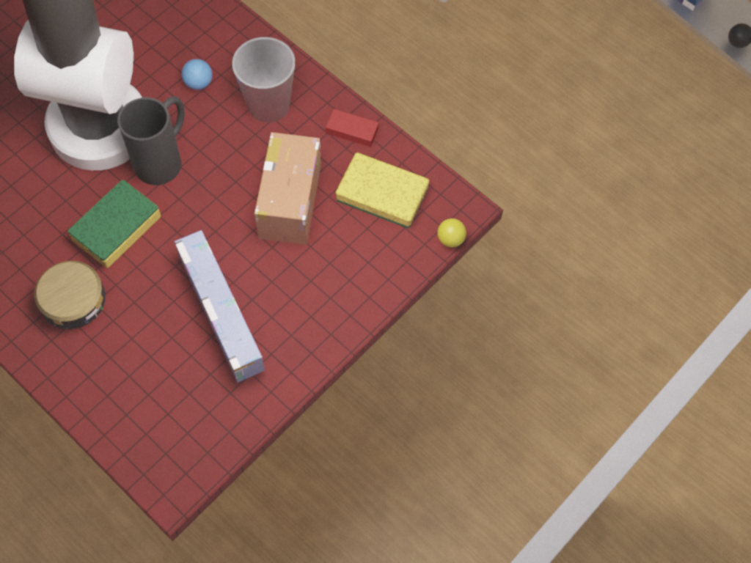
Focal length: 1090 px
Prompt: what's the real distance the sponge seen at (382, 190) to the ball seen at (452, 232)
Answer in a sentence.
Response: They're about 0.12 m apart.

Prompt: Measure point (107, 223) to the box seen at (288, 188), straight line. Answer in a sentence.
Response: That's roughly 0.25 m.

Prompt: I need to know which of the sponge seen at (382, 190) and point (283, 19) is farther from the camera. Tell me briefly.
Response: Point (283, 19).

